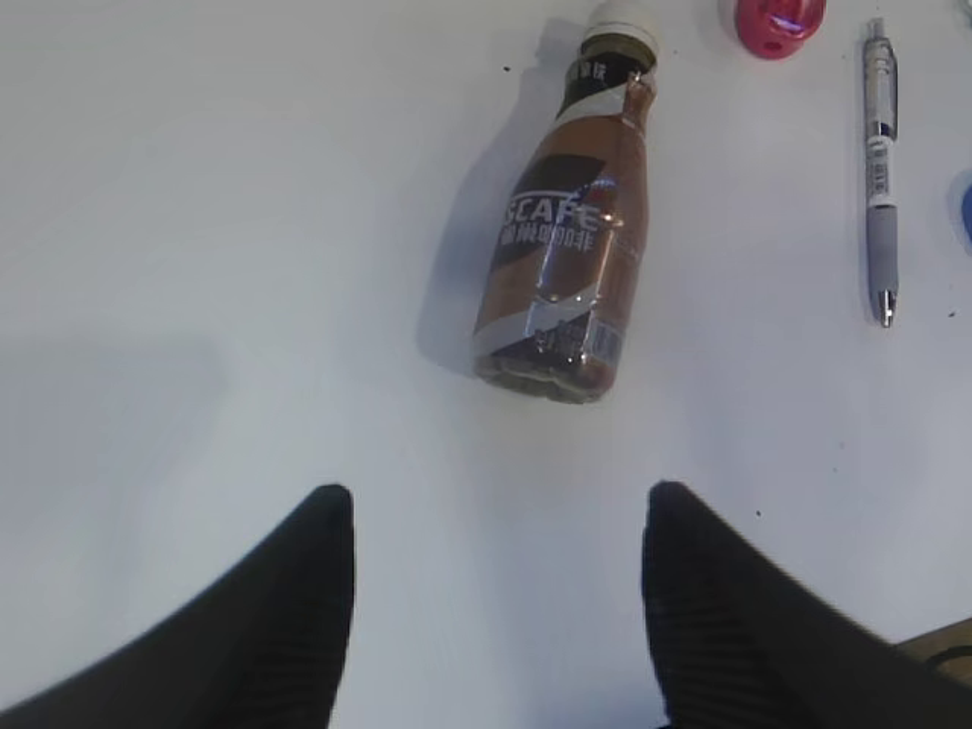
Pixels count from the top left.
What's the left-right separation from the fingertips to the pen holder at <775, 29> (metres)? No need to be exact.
right: 0.13

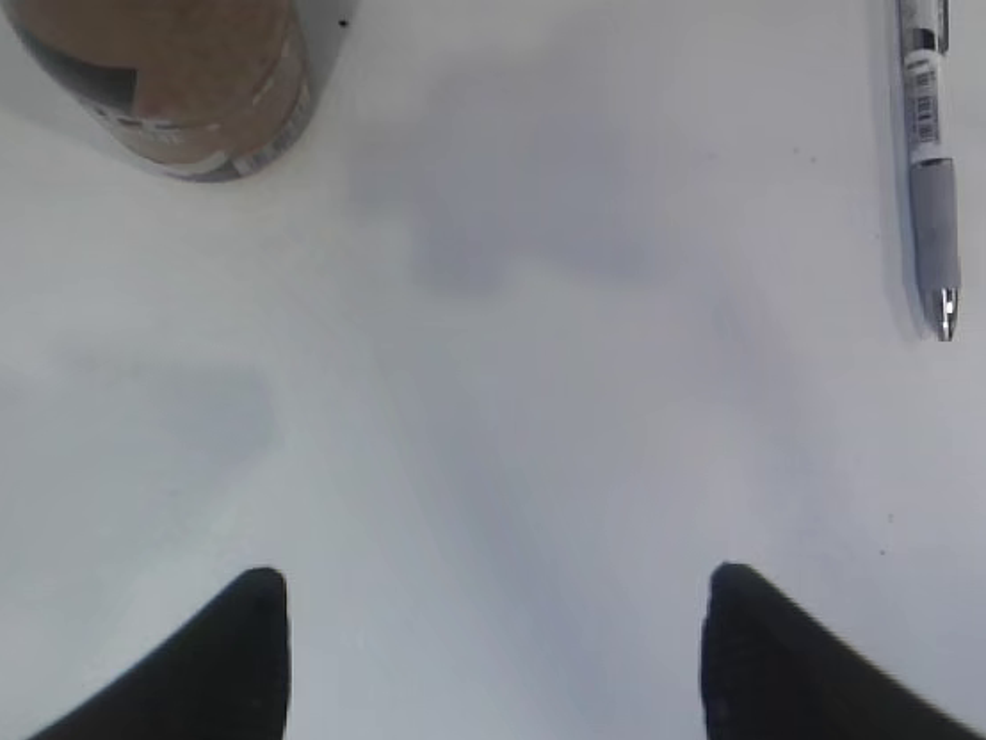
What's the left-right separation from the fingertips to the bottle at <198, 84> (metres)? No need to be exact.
left: 0.06

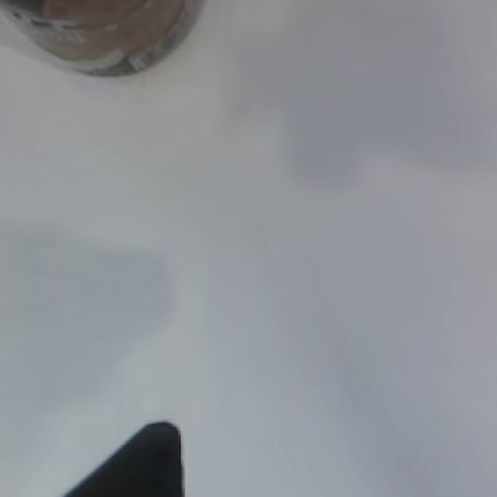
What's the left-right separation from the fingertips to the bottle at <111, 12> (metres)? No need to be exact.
left: 0.06

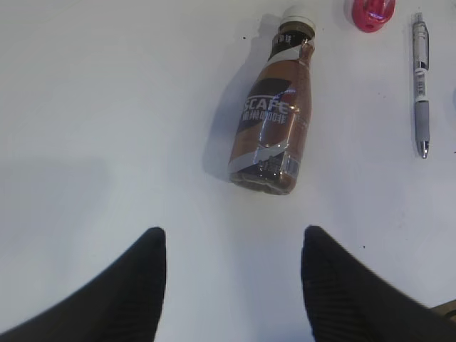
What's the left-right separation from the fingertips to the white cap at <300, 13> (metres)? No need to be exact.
right: 0.06

